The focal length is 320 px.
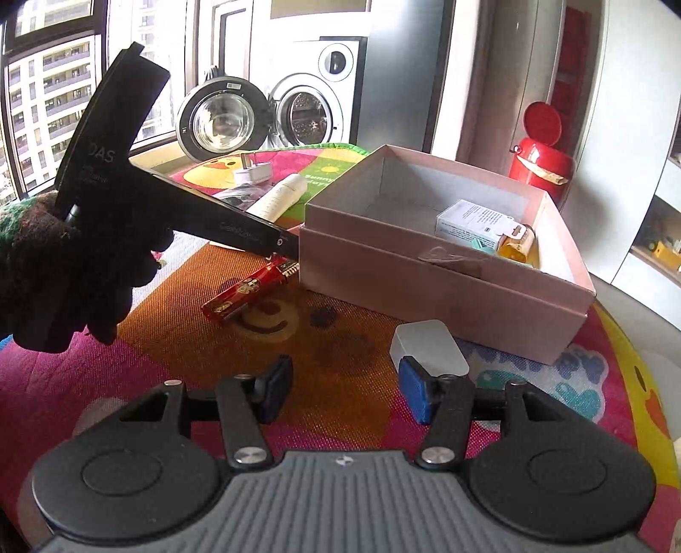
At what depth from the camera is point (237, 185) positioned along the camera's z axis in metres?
0.38

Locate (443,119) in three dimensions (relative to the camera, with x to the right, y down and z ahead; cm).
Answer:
(36.9, -63.5, 104.4)

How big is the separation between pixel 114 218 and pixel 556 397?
280 millimetres

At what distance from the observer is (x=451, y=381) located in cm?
9.3

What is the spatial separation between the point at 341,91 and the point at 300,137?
43.7cm

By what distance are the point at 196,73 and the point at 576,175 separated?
2.41 meters

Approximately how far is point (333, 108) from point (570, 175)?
1028 mm

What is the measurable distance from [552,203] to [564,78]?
1.53 metres

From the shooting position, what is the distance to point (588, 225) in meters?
1.21

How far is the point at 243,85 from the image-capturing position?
128.8 cm

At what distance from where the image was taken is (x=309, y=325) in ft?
0.69

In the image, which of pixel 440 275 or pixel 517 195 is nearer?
pixel 440 275

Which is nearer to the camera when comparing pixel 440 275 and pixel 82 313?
pixel 82 313

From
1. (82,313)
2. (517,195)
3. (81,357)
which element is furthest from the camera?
(517,195)

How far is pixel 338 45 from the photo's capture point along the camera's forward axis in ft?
3.49

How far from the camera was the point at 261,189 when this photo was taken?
34.7cm

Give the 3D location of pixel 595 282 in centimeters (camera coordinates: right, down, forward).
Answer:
(127.6, -2.4, 126.1)

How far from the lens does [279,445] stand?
0.14 metres

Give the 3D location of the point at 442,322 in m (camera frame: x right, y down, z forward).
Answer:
(0.064, 0.023, 0.207)

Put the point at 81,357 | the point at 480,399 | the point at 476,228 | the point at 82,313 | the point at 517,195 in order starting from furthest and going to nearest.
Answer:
the point at 517,195
the point at 476,228
the point at 81,357
the point at 82,313
the point at 480,399

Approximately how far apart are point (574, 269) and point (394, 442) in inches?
6.92

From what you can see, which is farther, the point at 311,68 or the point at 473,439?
the point at 311,68

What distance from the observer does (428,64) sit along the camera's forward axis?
94.4cm
